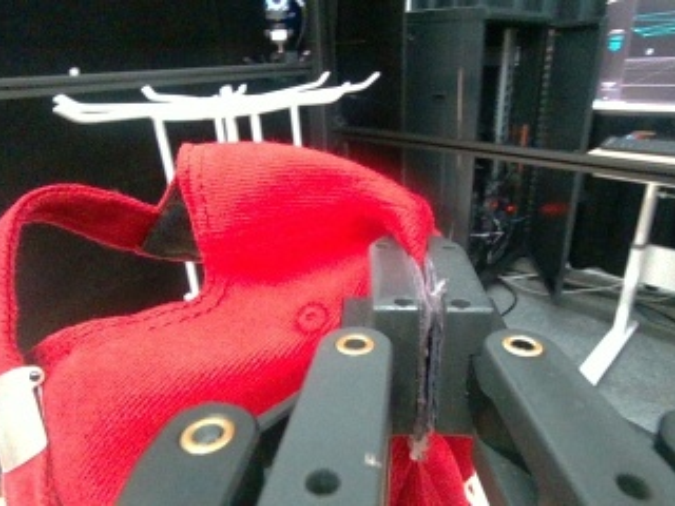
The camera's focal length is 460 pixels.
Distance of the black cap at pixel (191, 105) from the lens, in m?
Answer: Can't see any black cap
